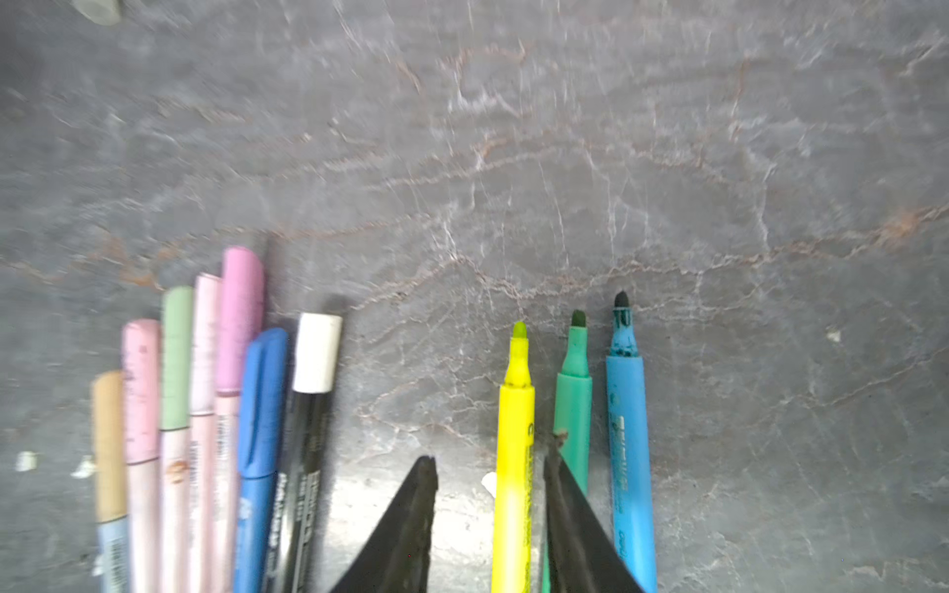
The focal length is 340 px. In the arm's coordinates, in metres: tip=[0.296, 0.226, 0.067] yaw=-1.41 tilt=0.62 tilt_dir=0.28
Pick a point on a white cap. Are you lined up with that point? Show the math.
White cap: pixel (321, 328)
Spot straight below the gripper: (493, 425)
Error right in the image ~ -0.073 m
Error up in the image ~ 0.040 m
Image right, in the arm's axes = (cos(yaw), sin(yaw)) = (cos(-1.41), sin(-1.41)) = (0.160, -0.987)
Image up, in the arm's axes = (-sin(yaw), cos(yaw)) = (0.987, 0.160)
Move = error right * image right + error up * image up = -0.073 * (0.160, -0.987) + 0.040 * (0.987, 0.160) = (0.028, 0.078) m
Goal = tip + move = (0.296, 0.226) + (0.028, 0.078) = (0.324, 0.304) m
Length of the move = sqrt(0.028**2 + 0.078**2) = 0.083 m
Lined up (within 0.02 m)? 0.083 >= 0.02, so no
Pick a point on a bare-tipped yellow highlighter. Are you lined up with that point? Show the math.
Bare-tipped yellow highlighter: pixel (515, 416)
Spot straight below the gripper: (493, 425)
Error right in the image ~ 0.010 m
Error up in the image ~ 0.006 m
Image right, in the arm's axes = (cos(yaw), sin(yaw)) = (cos(-1.41), sin(-1.41)) = (0.160, -0.987)
Image up, in the arm's axes = (-sin(yaw), cos(yaw)) = (0.987, 0.160)
Move = error right * image right + error up * image up = 0.010 * (0.160, -0.987) + 0.006 * (0.987, 0.160) = (0.008, -0.009) m
Goal = tip + move = (0.296, 0.226) + (0.008, -0.009) = (0.304, 0.217) m
Length of the move = sqrt(0.008**2 + (-0.009)**2) = 0.012 m
Lined up (within 0.02 m)? 0.012 < 0.02, so yes
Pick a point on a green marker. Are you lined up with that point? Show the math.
Green marker: pixel (575, 384)
Spot straight below the gripper: (493, 425)
Error right in the image ~ 0.034 m
Error up in the image ~ 0.019 m
Image right, in the arm's axes = (cos(yaw), sin(yaw)) = (cos(-1.41), sin(-1.41)) = (0.160, -0.987)
Image up, in the arm's axes = (-sin(yaw), cos(yaw)) = (0.987, 0.160)
Move = error right * image right + error up * image up = 0.034 * (0.160, -0.987) + 0.019 * (0.987, 0.160) = (0.024, -0.031) m
Goal = tip + move = (0.296, 0.226) + (0.024, -0.031) = (0.320, 0.195) m
Length of the move = sqrt(0.024**2 + (-0.031)**2) = 0.039 m
Lined up (within 0.02 m)? 0.039 >= 0.02, so no
